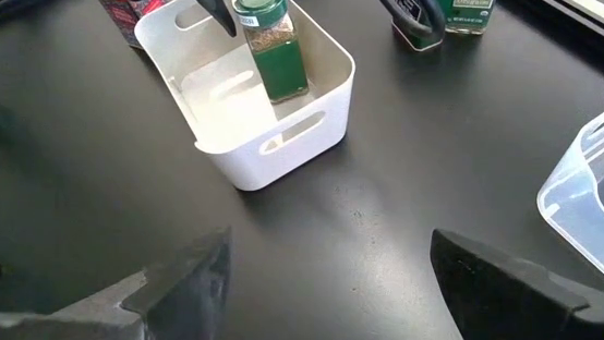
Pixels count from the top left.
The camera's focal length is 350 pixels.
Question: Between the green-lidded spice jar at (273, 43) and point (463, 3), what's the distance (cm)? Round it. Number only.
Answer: 20

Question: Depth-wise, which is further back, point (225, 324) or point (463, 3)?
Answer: point (463, 3)

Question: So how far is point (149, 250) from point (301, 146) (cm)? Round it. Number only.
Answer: 16

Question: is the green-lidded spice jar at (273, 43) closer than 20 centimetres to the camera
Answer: No.

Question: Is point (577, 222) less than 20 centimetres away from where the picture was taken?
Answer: No.

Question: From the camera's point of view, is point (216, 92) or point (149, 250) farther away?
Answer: point (216, 92)

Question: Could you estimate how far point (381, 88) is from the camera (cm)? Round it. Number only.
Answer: 36

